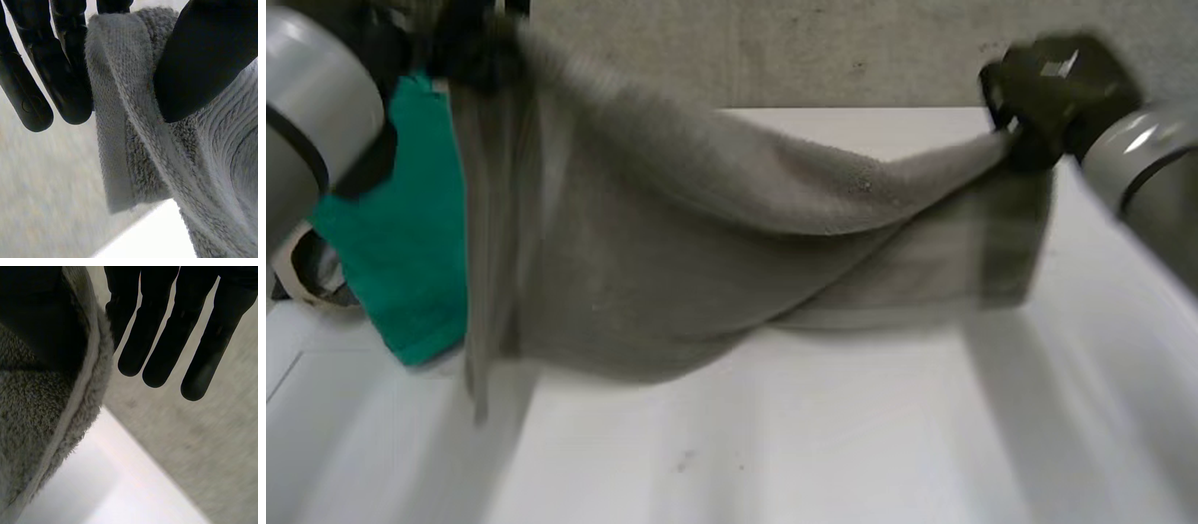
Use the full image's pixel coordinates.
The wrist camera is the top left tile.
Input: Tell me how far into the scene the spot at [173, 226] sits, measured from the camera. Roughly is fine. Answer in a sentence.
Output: In this image, the depth of the spot at [173, 226] is roughly 0.65 metres.
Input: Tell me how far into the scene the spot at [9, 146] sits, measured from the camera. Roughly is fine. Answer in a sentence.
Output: In this image, the depth of the spot at [9, 146] is roughly 0.59 metres.
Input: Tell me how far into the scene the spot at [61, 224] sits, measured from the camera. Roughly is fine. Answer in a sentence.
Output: In this image, the depth of the spot at [61, 224] is roughly 0.65 metres.
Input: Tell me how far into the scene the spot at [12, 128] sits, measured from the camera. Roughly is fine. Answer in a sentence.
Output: In this image, the depth of the spot at [12, 128] is roughly 0.58 metres.
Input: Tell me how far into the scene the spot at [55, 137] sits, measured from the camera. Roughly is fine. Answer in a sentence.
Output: In this image, the depth of the spot at [55, 137] is roughly 0.63 metres.
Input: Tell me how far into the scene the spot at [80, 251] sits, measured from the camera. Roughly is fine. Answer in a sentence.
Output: In this image, the depth of the spot at [80, 251] is roughly 0.68 metres.
